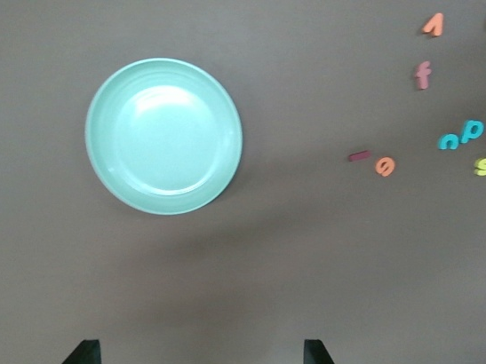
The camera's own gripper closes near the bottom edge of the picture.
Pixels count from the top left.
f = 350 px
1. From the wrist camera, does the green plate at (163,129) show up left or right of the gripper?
left
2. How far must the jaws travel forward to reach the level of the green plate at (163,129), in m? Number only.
0.304
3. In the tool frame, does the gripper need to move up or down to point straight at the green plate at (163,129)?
up
